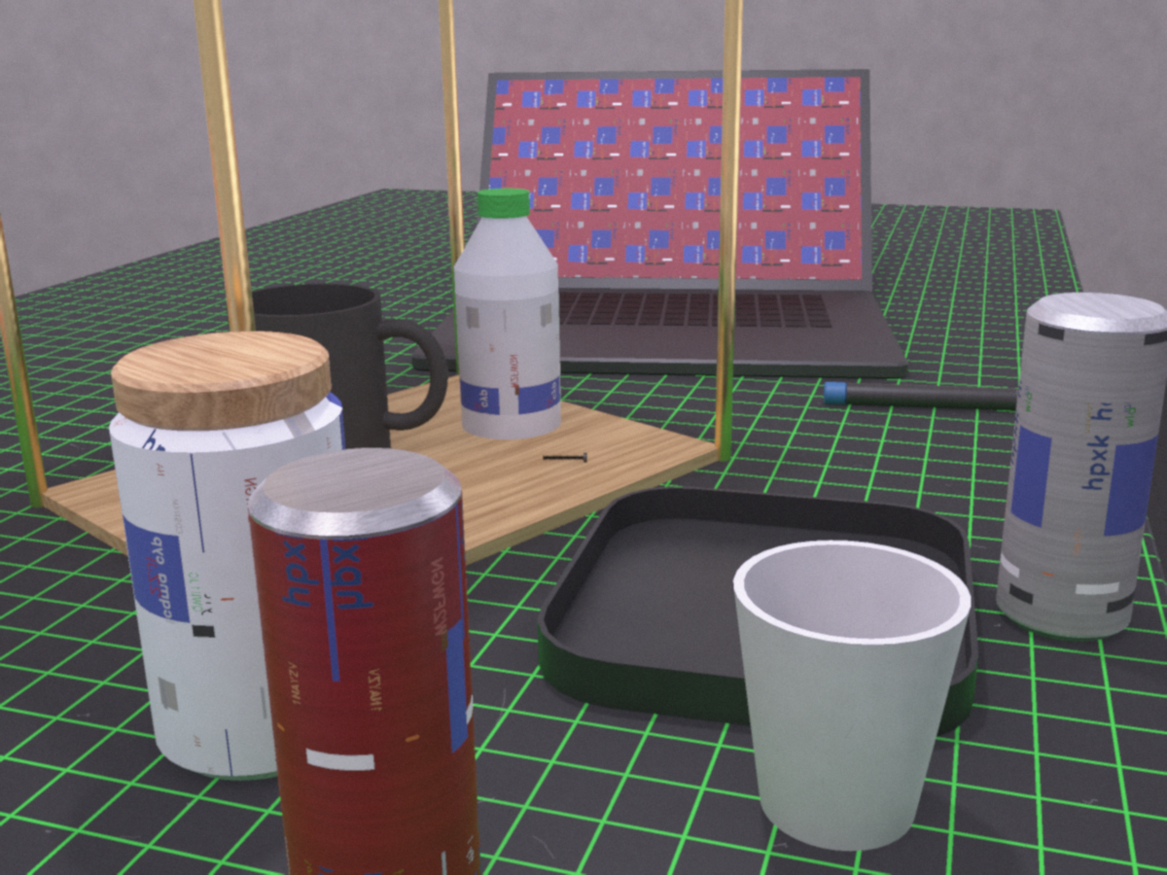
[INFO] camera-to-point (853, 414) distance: 0.778 m
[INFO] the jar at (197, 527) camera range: 0.377 m
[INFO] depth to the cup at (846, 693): 0.348 m
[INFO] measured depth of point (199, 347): 0.407 m
